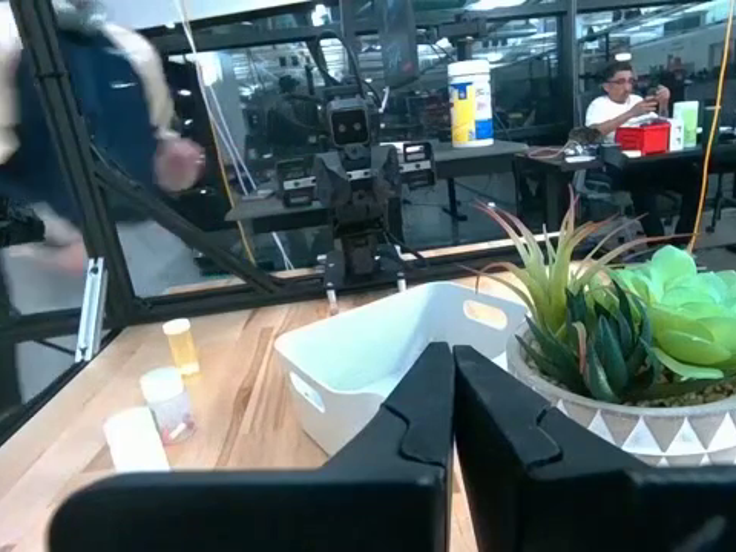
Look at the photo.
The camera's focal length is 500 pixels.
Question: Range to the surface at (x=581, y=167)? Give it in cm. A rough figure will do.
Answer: Roughly 265 cm.

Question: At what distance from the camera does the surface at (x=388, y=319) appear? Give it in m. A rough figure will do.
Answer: Approximately 0.50 m.

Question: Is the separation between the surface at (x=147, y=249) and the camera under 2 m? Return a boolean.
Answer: true

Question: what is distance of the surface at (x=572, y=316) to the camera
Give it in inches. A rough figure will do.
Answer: Maybe 9 in.

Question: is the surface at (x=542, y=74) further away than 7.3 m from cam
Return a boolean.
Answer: false

